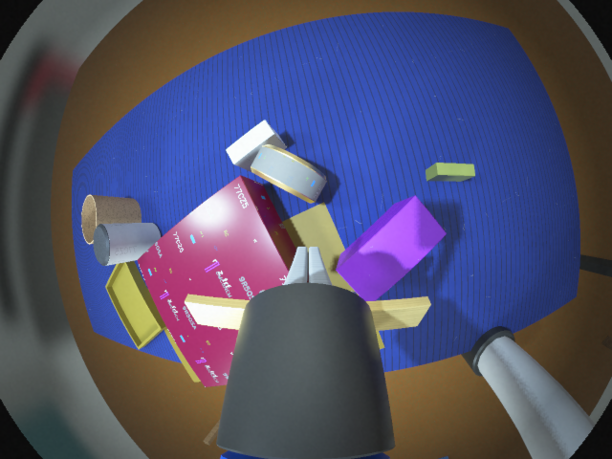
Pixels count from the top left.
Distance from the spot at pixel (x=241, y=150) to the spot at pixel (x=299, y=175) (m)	0.092 meters
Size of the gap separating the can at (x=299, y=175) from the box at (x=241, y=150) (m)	0.005 meters
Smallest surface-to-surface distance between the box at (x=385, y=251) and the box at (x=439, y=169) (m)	0.055 meters
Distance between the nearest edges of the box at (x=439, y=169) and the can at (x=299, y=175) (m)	0.130 meters
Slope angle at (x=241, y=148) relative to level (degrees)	0°
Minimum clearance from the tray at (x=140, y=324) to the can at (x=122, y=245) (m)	0.058 meters
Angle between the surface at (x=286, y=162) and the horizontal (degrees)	10°
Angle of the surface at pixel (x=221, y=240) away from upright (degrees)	90°
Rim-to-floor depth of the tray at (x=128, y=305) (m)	0.017 meters
